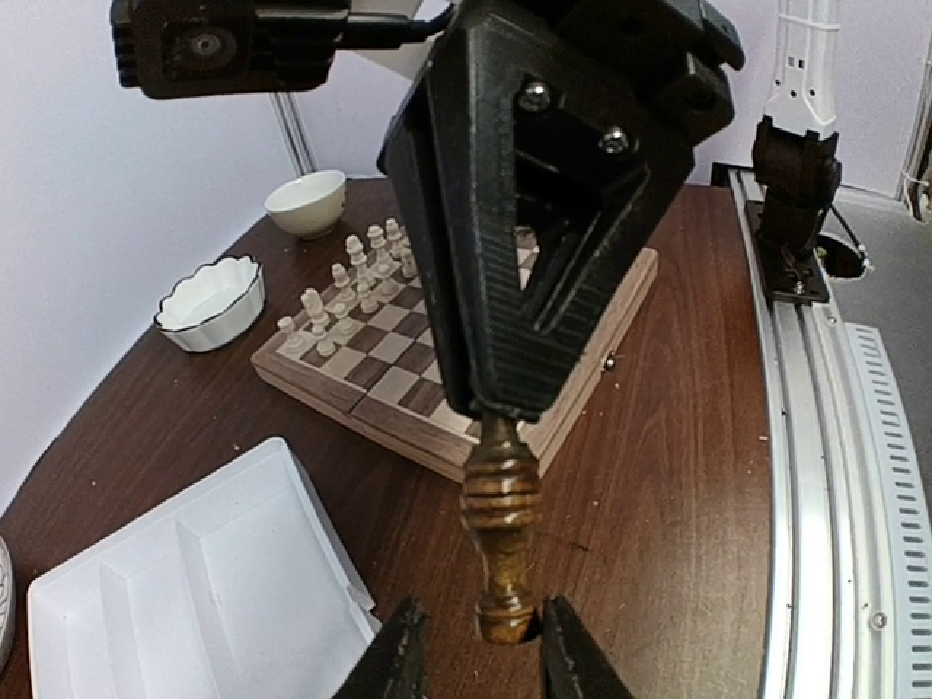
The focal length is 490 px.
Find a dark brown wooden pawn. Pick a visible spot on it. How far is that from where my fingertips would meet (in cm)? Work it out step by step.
Where the fingertips would meet: pixel (484, 617), depth ≈ 9.3 cm
Dark brown wooden pawn: pixel (503, 484), depth ≈ 8.9 cm
Forward = object depth − fingertip depth = 8.9 − 9.3 = -0.4 cm
Right of the fingertips ≈ 0.3 cm
Down from the fingertips ≈ -3.1 cm
Distance = √(forward² + right² + down²) = √((-0.4)² + 0.3² + (-3.1)²) = 3.1 cm
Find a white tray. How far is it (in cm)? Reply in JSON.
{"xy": [227, 593], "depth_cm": 28.2}
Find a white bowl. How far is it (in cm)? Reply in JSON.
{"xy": [306, 207], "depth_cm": 56.7}
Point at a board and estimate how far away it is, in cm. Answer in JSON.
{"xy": [380, 386], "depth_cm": 37.1}
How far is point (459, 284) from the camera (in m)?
0.094
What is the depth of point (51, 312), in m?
0.435
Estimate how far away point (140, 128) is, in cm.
50.9
